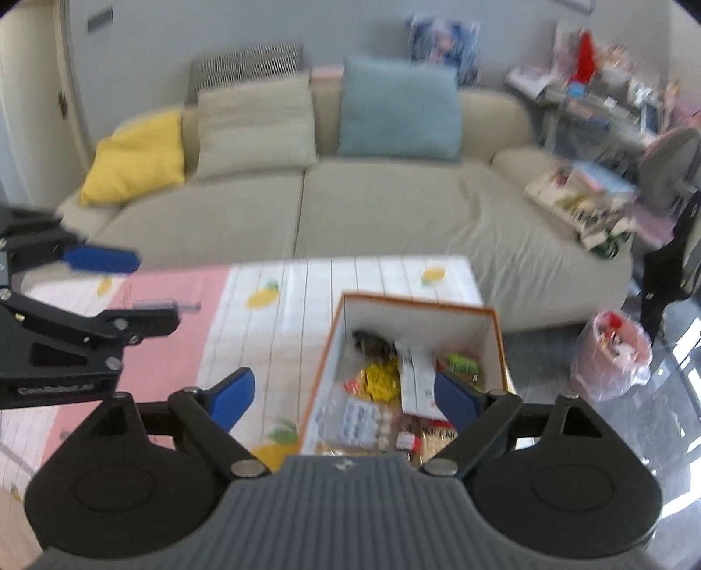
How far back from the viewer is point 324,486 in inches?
1.99

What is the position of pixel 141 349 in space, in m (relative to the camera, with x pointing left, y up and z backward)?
(0.372, -0.099, -0.501)

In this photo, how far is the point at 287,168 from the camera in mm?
1011

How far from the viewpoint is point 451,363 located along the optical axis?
412mm

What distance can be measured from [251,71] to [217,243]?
82.2 centimetres

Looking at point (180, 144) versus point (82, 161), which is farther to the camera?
point (82, 161)

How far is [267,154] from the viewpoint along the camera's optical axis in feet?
3.230

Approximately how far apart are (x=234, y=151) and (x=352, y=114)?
42.7 centimetres

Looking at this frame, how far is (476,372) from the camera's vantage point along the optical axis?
15.92 inches

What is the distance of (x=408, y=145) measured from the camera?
1.030 metres

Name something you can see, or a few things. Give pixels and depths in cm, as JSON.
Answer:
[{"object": "yellow cushion", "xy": [135, 162], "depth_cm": 94.4}, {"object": "box", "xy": [420, 319], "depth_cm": 44.3}, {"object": "sofa", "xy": [386, 219], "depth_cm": 77.5}, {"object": "snacks", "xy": [394, 394], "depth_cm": 41.0}, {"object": "pink bin bag", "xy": [614, 355], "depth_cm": 64.9}]

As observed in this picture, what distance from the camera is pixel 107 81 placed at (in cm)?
102.6

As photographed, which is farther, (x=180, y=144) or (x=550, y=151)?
(x=550, y=151)

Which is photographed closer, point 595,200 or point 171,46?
point 595,200

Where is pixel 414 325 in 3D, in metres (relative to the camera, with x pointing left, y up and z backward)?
(-0.094, -0.042, -0.450)

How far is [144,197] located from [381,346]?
1018 mm

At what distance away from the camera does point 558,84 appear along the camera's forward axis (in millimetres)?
930

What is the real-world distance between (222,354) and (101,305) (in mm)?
373
